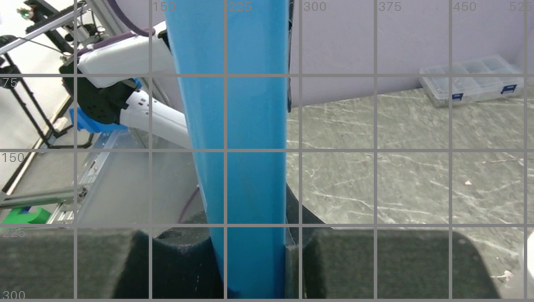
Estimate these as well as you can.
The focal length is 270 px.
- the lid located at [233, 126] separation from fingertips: 3.8 in.
